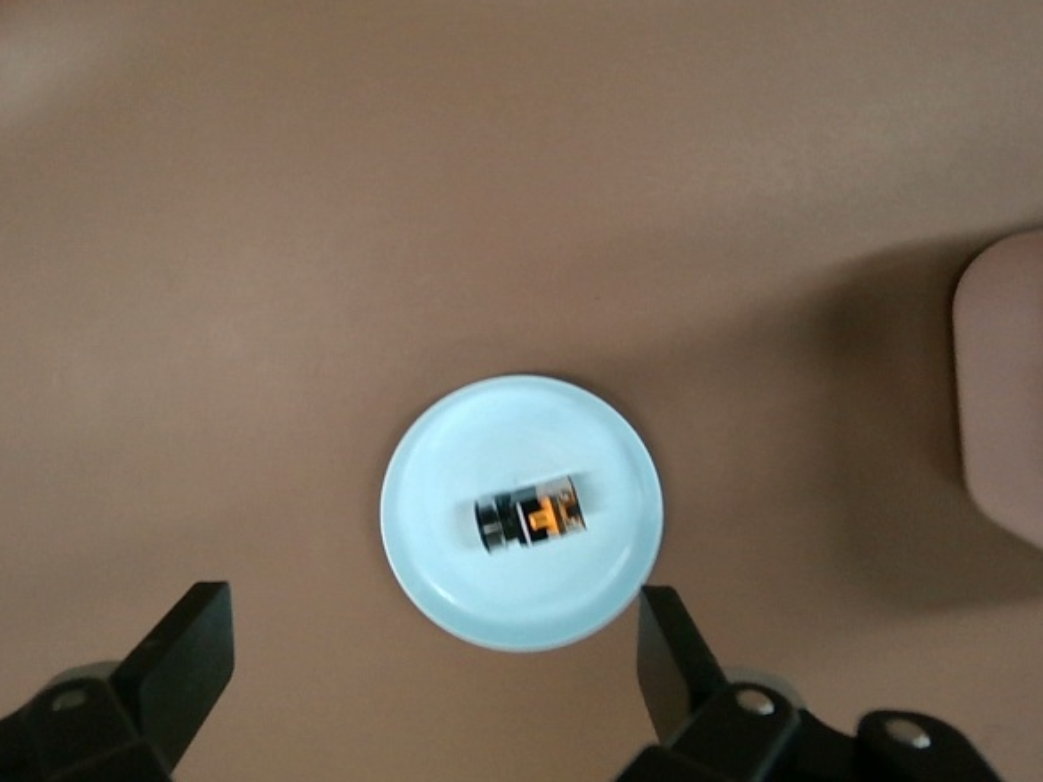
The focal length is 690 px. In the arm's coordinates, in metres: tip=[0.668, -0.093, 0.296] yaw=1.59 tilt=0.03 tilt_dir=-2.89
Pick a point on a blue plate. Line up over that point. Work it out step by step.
Blue plate: at (506, 433)
Where the gripper would land: (467, 428)
Gap right in the image ≈ 0.026 m
Gap up in the image ≈ -0.003 m
Image right, in the arm's axes = (cos(yaw), sin(yaw)) = (cos(1.59), sin(1.59)) = (-0.019, 1.000)
Image up, in the arm's axes = (-sin(yaw), cos(yaw)) = (-1.000, -0.019)
Move = gap right · image right + gap up · image up = 0.026 · (-0.019, 1.000) + (-0.003) · (-1.000, -0.019) = (0.003, 0.026) m
Target = tip + move = (0.668, -0.093) + (0.003, 0.026) = (0.671, -0.067) m
Distance to move = √(0.003² + 0.026²) = 0.026 m
Lined up to begin with (within 0.02 m)? 0.026 ≥ 0.02, so no
